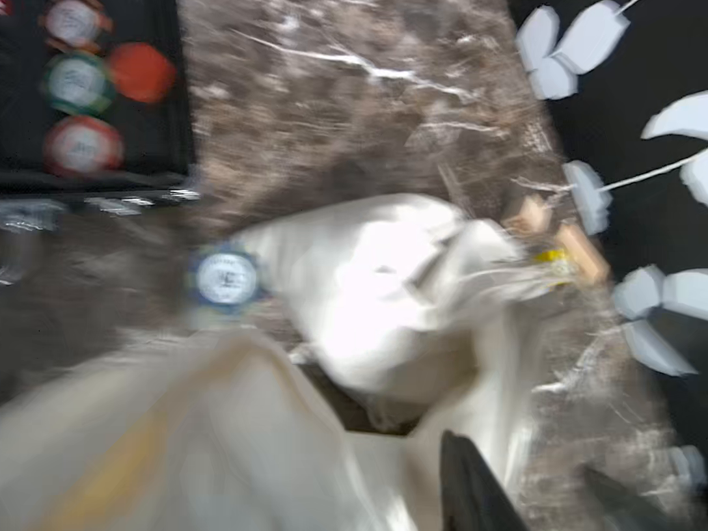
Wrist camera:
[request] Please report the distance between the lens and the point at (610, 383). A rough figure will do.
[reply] 51 cm
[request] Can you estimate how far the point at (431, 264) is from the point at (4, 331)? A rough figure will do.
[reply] 25 cm
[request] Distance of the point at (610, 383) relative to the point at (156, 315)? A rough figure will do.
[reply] 49 cm
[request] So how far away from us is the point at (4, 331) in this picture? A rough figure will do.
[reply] 25 cm
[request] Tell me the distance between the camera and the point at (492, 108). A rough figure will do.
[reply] 52 cm
